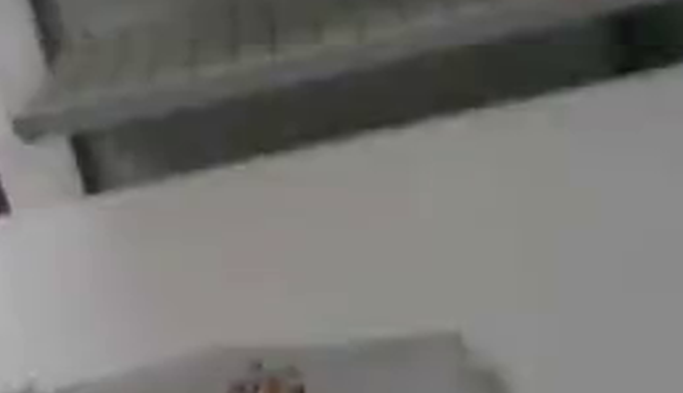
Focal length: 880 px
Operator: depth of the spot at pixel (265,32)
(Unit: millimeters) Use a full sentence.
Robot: Looking through the camera, the spot at pixel (265,32) is about 1256mm away.
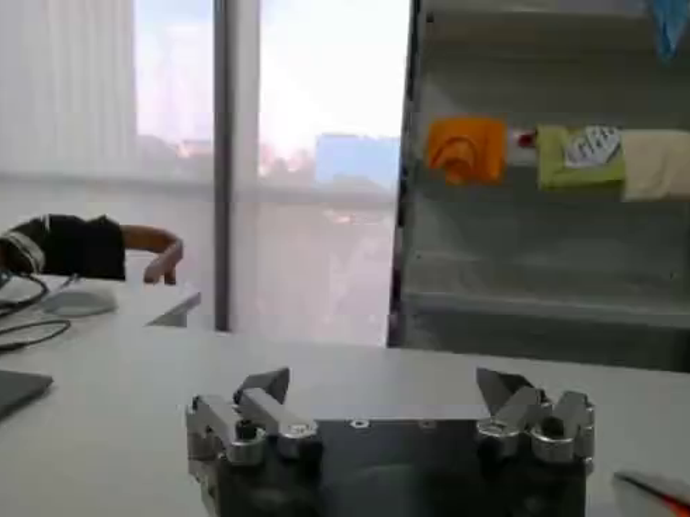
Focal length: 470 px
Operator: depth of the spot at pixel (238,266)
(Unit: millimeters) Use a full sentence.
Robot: Looking through the camera, the spot at pixel (238,266) is about 1880mm away.
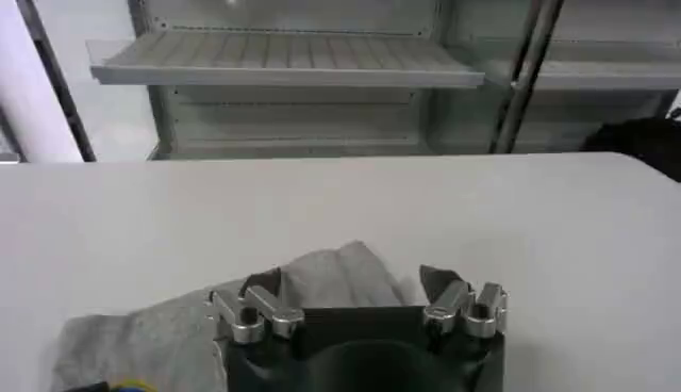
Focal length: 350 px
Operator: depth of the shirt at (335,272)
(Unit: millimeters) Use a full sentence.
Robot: Looking through the camera, the shirt at (335,272) is about 226mm away.
